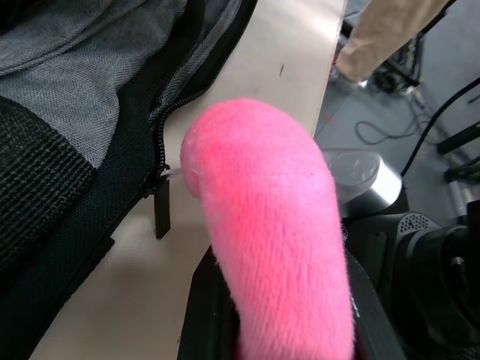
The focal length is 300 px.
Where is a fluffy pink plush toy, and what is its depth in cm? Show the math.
Position in the image: (256, 169)
Opposite edges: (214, 251), (338, 215)
Apparent size = √((338 − 214)² + (251 − 215)²) = 129 px
Actual size ≈ 2.7 cm
Depth = focal length × actual size ÷ apparent size = 300 × 2.7 ÷ 129 = 6.3 cm
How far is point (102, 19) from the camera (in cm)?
9.6
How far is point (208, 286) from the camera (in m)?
0.06
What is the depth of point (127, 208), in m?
0.09
